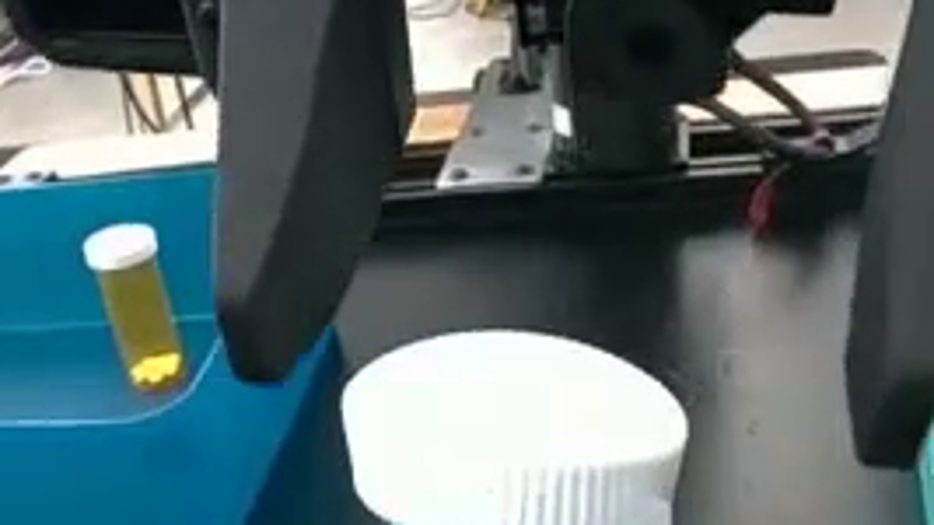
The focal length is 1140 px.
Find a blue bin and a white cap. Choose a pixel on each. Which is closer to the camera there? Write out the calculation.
Blue bin: pixel (43, 477), depth ≈ 33.6 cm
White cap: pixel (515, 432), depth ≈ 8.6 cm
Depths: 8.6 < 33.6
Answer: white cap
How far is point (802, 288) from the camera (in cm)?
43.8
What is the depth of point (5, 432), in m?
0.327
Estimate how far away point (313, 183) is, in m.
0.109
